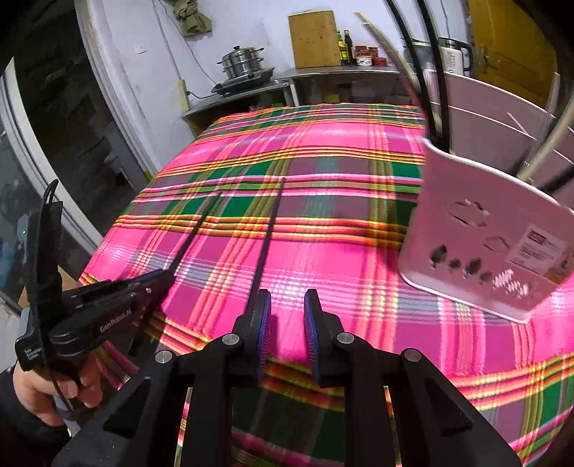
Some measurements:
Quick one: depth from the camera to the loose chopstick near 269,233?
Roughly 21.8 centimeters
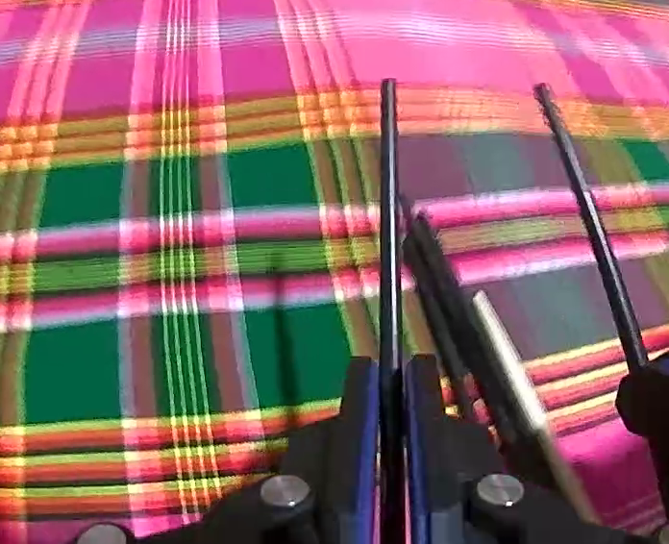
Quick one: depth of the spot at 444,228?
Roughly 23.1 centimeters
